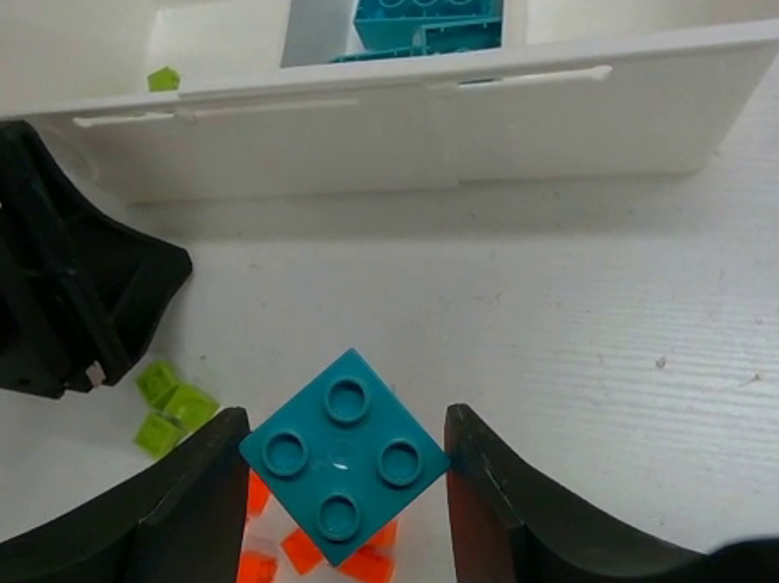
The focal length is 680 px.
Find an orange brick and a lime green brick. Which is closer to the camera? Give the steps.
Orange brick: pixel (257, 568), depth ≈ 26.4 cm
Lime green brick: pixel (159, 379), depth ≈ 29.9 cm
Compare the depths: 26.4 < 29.9
Closer to the camera: orange brick
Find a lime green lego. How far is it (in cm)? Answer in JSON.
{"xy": [159, 79], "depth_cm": 34.3}
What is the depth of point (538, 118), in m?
0.23
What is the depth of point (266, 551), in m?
0.28
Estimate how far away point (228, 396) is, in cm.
30.0
